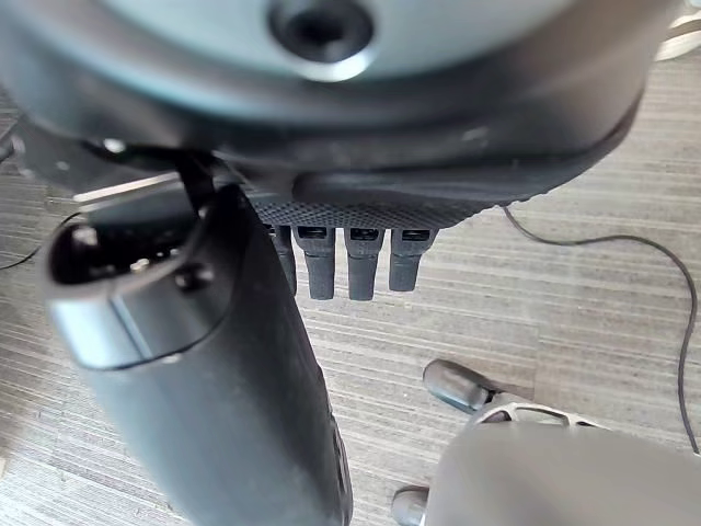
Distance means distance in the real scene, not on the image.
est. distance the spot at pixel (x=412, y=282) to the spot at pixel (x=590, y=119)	12.4 centimeters.
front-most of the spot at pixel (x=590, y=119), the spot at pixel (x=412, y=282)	The spot at pixel (x=590, y=119).
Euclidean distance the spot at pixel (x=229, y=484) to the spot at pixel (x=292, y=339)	2.8 centimeters.
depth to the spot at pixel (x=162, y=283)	4.7 centimeters.
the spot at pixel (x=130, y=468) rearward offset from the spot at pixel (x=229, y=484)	69.6 centimeters.
